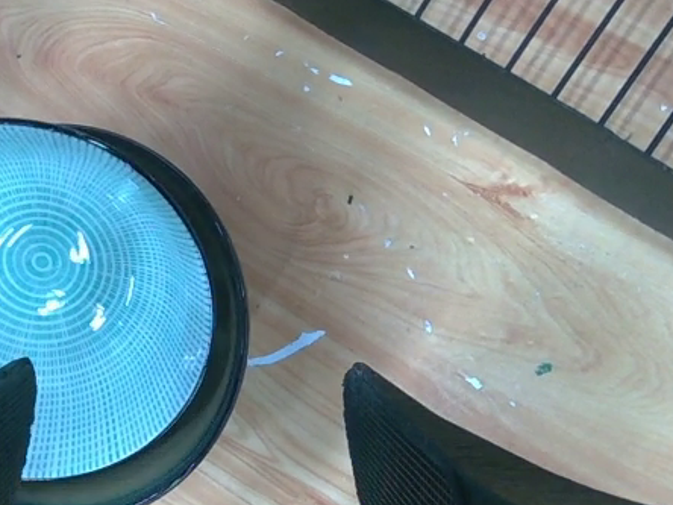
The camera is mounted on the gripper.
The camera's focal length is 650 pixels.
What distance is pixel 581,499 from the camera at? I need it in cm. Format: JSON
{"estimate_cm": 8.0}
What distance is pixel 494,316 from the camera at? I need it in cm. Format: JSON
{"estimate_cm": 25.7}
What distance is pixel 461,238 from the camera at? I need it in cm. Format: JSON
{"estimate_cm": 25.8}
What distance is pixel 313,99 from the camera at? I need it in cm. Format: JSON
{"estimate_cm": 26.1}
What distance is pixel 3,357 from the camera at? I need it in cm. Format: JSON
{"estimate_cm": 18.6}
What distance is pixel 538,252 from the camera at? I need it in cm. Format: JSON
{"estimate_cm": 25.9}
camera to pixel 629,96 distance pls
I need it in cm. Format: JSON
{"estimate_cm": 26.3}
